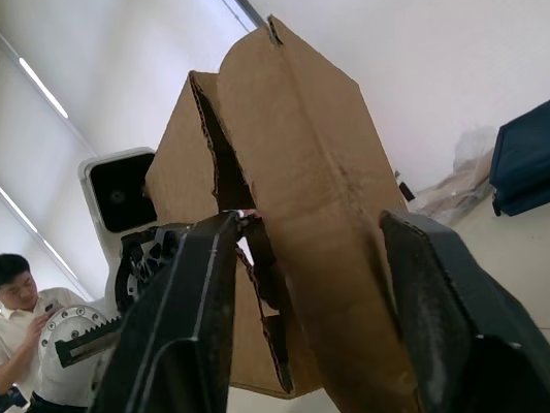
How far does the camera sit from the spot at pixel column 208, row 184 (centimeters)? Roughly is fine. Maybe 13 centimeters.
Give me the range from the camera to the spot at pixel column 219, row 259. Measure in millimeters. Roughly 73 millimeters from the viewpoint.
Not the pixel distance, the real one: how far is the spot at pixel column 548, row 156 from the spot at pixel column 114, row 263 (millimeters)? Roughly 422 millimeters.
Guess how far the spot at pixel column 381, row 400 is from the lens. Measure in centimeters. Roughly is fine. Maybe 9 centimeters.
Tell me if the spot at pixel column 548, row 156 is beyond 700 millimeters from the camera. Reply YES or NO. NO
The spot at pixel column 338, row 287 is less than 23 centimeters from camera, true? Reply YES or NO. YES
